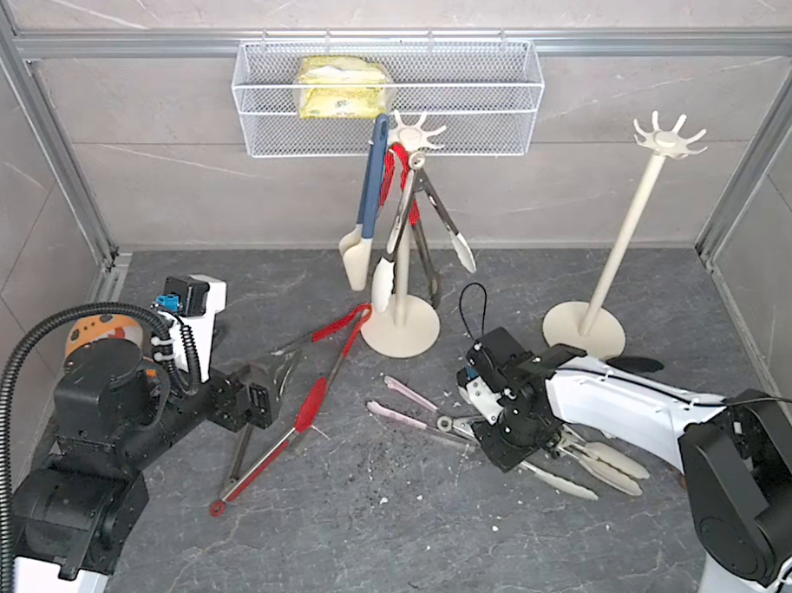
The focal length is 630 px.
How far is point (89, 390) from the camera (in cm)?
46.1
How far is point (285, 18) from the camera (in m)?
0.921
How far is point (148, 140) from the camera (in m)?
1.082
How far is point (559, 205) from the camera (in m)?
1.200
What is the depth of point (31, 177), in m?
1.024
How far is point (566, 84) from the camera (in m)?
1.002
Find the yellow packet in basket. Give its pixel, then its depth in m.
(332, 87), 0.888 m
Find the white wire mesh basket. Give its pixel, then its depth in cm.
(326, 97), 87.5 cm
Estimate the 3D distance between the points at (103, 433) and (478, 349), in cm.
46.0
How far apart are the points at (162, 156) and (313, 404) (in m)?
0.516
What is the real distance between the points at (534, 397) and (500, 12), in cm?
56.5
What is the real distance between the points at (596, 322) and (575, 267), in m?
0.168
